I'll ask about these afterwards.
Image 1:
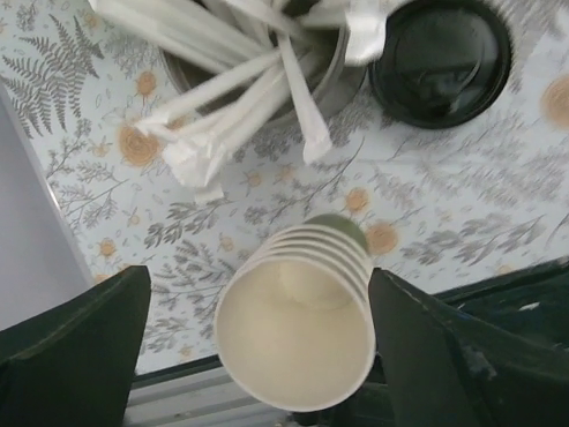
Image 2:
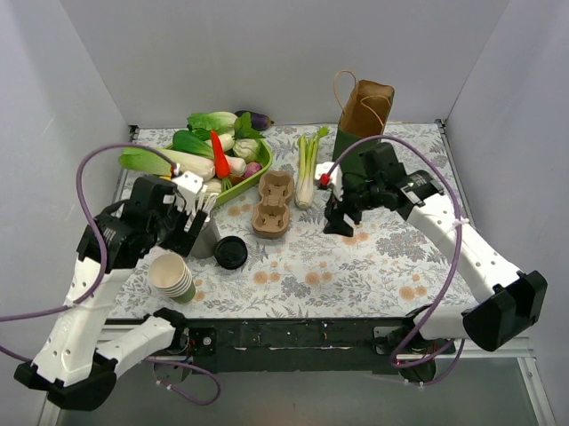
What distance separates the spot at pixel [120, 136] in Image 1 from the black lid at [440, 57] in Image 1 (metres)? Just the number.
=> 0.294
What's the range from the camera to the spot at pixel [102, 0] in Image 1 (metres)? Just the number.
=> 0.209
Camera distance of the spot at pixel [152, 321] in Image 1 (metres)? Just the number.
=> 0.470
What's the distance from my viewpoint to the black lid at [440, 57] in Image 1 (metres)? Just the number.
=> 0.321
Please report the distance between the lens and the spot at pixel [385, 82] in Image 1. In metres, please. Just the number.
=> 0.334
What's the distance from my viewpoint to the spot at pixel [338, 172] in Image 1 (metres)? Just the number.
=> 0.393
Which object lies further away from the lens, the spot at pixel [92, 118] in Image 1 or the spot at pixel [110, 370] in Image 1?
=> spot at pixel [92, 118] in Image 1
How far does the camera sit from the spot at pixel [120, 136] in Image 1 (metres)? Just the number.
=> 0.436
